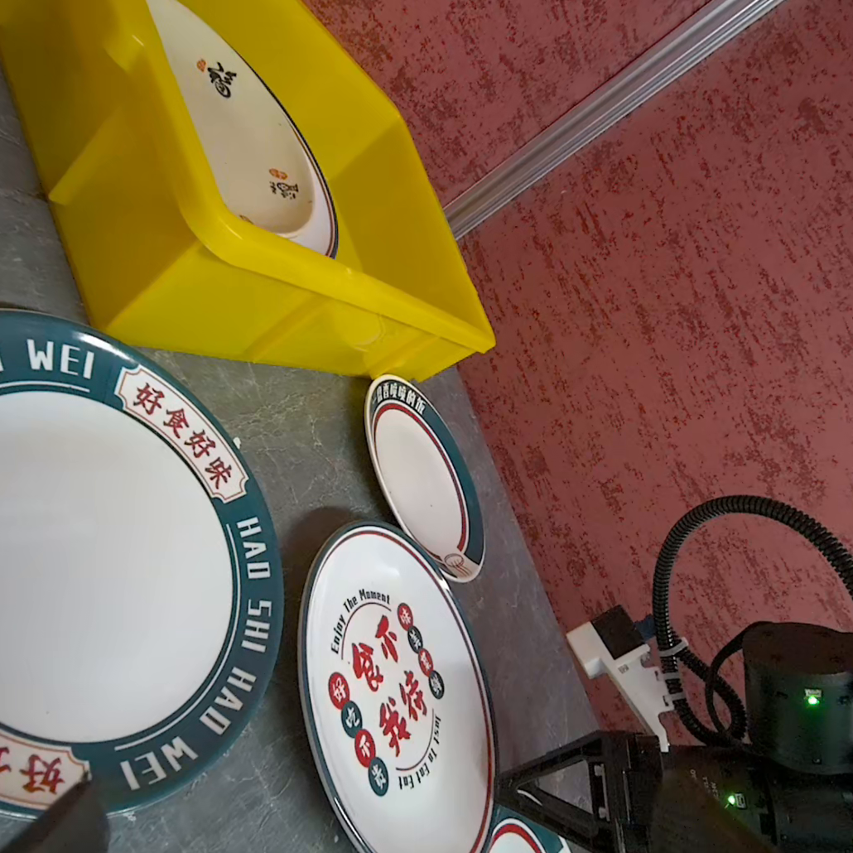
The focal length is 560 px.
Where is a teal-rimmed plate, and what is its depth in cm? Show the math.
Location: (423, 473)
Edges: (375, 379), (474, 577)
Size in the image = sqrt((474 - 375)^2 + (577 - 379)^2) = 221 px
Actual size: about 18.4 cm
Distance from the camera = focal length * actual size / size in the image = 560 * 18.4 / 221 = 46.6 cm
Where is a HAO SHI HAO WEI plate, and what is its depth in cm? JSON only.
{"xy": [31, 572], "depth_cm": 20.3}
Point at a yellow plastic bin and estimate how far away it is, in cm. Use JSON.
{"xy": [197, 282], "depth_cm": 25.3}
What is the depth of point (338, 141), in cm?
53.8
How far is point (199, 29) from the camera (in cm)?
35.5
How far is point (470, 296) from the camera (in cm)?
51.7
